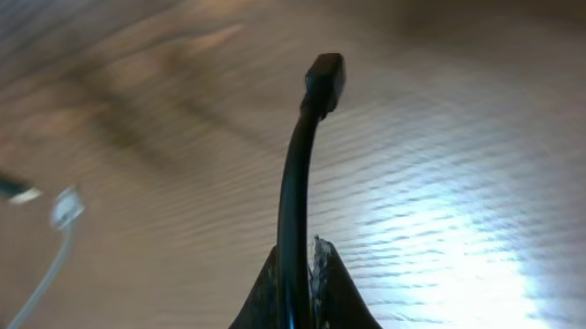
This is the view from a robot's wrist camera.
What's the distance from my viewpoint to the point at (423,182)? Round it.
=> 16 centimetres
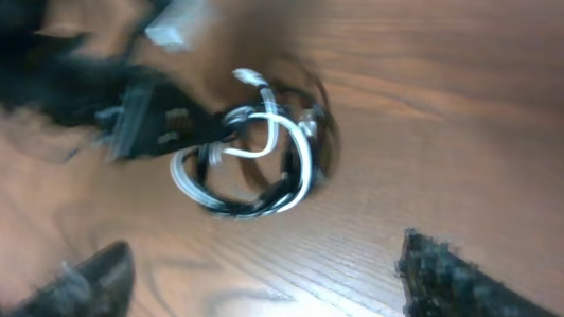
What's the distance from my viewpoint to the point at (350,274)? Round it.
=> 29 centimetres
